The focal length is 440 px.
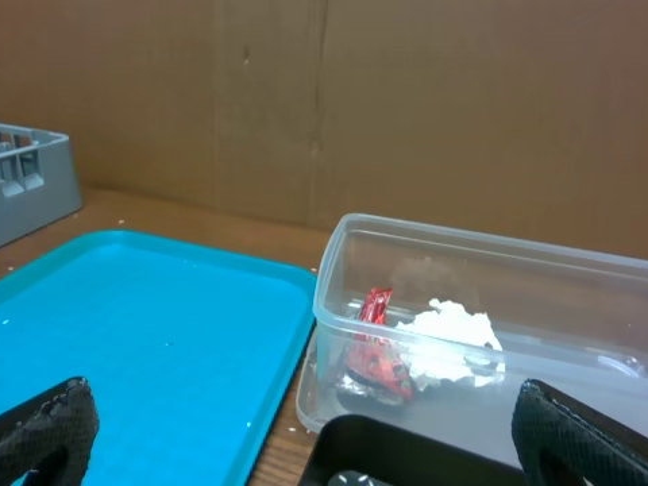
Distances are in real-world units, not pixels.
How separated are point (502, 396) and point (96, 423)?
24.1cm

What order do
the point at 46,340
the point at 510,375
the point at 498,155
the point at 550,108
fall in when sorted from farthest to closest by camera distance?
the point at 498,155, the point at 550,108, the point at 46,340, the point at 510,375

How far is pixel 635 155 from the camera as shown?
0.520 meters

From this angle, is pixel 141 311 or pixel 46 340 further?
pixel 141 311

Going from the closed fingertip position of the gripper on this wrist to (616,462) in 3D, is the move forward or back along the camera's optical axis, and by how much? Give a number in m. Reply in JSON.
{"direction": "back", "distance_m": 0.028}

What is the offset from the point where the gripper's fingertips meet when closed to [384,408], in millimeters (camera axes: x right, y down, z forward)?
(45, 76, 200)

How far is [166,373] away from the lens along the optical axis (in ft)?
1.133

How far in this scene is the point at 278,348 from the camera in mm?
389

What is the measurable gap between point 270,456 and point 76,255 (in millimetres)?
339

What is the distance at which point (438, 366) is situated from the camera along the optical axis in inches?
10.66

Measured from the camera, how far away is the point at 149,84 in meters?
0.618

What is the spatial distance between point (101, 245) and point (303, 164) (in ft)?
0.925

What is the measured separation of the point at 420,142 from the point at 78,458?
539mm

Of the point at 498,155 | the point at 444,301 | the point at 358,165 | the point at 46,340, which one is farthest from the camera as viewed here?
the point at 358,165

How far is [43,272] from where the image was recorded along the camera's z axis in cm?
44.6

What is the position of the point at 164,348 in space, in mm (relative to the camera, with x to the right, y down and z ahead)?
(-138, 91, 371)

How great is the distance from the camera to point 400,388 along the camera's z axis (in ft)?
0.931

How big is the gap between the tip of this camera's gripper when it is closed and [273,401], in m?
0.246

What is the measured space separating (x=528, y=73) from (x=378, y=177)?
0.694 feet

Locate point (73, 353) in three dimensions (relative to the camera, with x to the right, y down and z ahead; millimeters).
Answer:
(-208, 91, 352)

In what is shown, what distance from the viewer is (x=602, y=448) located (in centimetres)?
7.0

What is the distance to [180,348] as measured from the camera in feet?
1.225

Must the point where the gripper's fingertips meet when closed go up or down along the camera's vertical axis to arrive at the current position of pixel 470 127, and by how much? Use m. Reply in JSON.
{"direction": "up", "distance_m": 0.177}

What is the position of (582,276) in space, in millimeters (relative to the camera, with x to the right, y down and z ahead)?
(237, 30, 413)

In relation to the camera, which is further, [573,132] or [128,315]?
[573,132]

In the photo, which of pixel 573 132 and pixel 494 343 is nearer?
pixel 494 343

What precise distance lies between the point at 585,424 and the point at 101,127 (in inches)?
29.17
